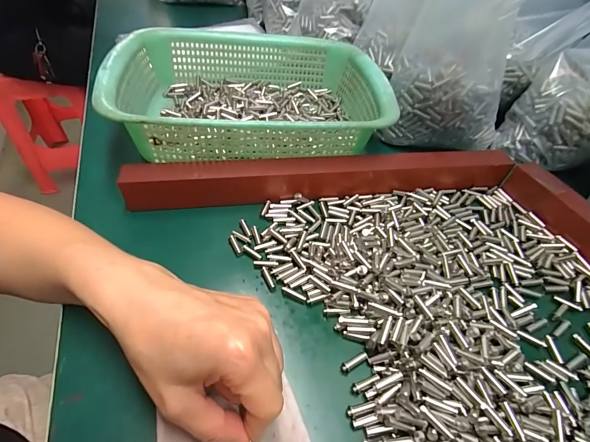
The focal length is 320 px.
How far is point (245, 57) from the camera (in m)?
0.34
